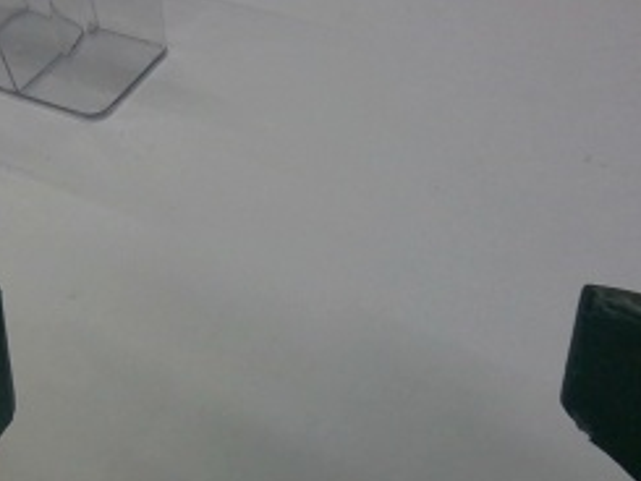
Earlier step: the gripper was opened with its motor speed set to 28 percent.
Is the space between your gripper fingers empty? Yes, it's empty.
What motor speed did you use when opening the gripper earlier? 28 percent.
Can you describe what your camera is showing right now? I see a mostly empty pale surface with part of a clear plastic container or holder at the top left, and my dark gripper fingers at the left and right edges.
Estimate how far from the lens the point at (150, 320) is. 6.7 inches
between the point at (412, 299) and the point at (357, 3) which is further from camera the point at (357, 3)
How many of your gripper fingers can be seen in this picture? Two gripper fingers can be seen.
